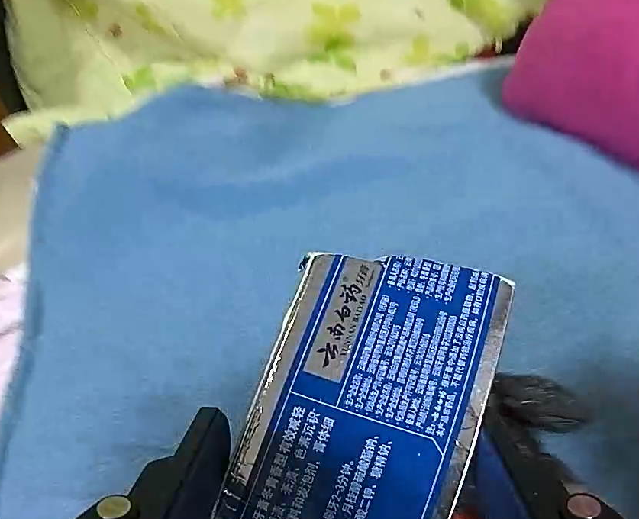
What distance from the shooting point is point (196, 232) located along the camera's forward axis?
17.38 inches

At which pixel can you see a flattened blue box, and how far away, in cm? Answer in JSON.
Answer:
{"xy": [372, 427], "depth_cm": 9.8}

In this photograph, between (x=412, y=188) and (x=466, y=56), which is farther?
(x=466, y=56)

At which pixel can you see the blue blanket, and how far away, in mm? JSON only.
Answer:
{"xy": [190, 246], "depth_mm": 427}

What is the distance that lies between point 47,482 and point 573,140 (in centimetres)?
55.6

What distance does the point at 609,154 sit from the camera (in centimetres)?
39.1

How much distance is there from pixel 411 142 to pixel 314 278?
38.5 cm

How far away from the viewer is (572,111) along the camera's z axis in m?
0.404

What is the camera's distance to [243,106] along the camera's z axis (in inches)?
21.31

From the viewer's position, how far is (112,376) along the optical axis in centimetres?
33.4

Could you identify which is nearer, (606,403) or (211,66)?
(606,403)

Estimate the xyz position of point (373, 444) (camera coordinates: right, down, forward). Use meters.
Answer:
(0.012, 0.040, 0.096)

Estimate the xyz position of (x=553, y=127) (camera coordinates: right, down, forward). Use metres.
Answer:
(0.244, -0.143, 0.438)

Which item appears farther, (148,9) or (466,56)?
(466,56)

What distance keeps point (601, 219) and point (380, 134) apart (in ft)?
0.833

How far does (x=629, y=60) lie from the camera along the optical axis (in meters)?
0.326

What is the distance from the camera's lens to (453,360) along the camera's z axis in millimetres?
103

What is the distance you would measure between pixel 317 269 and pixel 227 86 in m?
0.504

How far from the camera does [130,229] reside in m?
0.453
